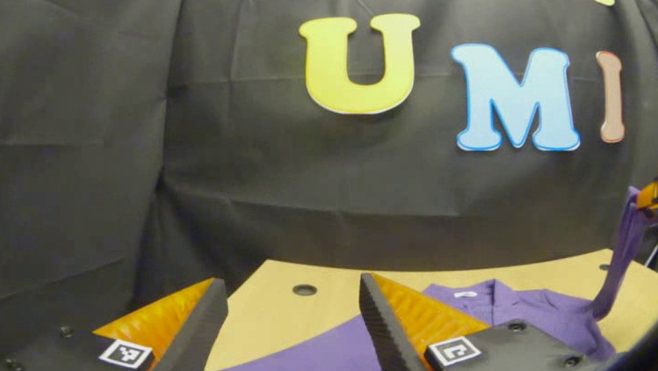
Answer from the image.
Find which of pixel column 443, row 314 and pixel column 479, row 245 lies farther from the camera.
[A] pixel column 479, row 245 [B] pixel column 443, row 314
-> A
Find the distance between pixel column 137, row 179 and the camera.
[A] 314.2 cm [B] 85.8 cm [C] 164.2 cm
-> B
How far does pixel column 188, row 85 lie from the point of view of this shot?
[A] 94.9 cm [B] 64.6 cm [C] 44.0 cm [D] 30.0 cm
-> A
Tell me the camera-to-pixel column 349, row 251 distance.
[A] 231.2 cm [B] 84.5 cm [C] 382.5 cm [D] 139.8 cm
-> B
